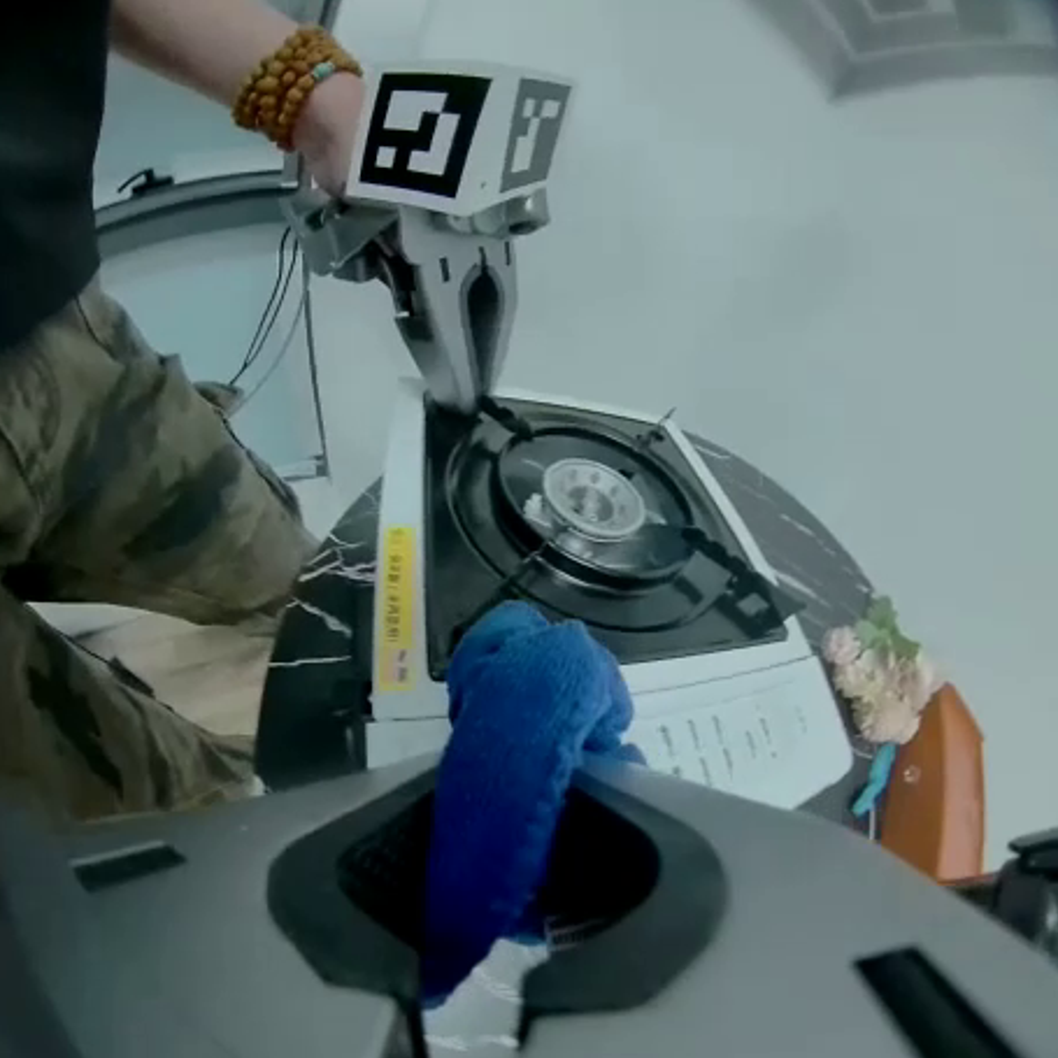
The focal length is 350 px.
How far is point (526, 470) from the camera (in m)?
0.215
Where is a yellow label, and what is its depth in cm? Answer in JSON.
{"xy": [394, 677], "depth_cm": 13.0}
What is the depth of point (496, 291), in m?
0.186
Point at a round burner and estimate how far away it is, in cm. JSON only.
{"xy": [594, 498], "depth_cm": 22.3}
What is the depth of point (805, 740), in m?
0.150
